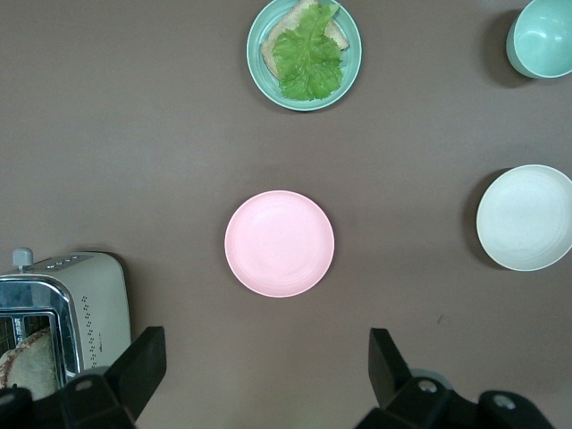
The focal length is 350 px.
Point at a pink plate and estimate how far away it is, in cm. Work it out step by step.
Position in the image: (279, 240)
Endpoints: (225, 243), (333, 243)
Size in the image = 333 - 225 = 108 px
Physical size: about 19.9 cm
Distance from the camera = focal length * physical size / size in the image = 350 * 19.9 / 108 = 64.5 cm
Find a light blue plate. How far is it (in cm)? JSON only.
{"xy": [253, 48], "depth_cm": 59.6}
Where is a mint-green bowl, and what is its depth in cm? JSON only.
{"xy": [539, 40], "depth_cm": 59.8}
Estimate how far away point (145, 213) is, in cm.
64.4
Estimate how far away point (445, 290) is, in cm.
67.0
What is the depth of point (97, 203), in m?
0.640
